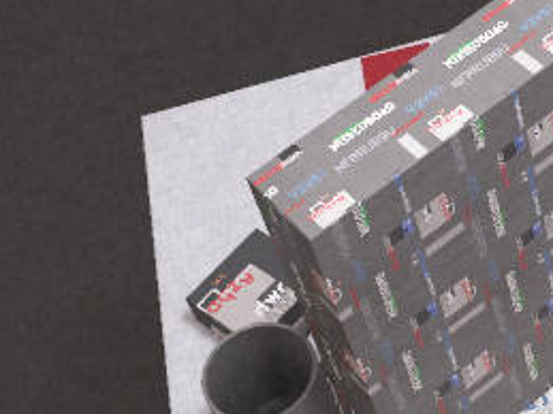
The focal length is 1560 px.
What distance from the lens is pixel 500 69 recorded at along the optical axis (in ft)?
2.785

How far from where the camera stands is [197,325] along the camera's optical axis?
116.6 cm

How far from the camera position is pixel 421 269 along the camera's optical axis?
885mm

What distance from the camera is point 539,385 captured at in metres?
1.043

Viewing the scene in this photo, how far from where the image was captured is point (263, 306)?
3.678ft

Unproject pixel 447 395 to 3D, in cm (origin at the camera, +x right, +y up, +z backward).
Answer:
(10.7, -11.9, -98.1)

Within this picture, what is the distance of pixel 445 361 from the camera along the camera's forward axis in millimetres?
956

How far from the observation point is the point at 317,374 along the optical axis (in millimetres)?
1002

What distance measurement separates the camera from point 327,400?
1.026 meters

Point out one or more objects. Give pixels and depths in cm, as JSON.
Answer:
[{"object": "mug", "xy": [265, 387], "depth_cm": 108.8}, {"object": "box", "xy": [460, 233], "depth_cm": 88.6}]
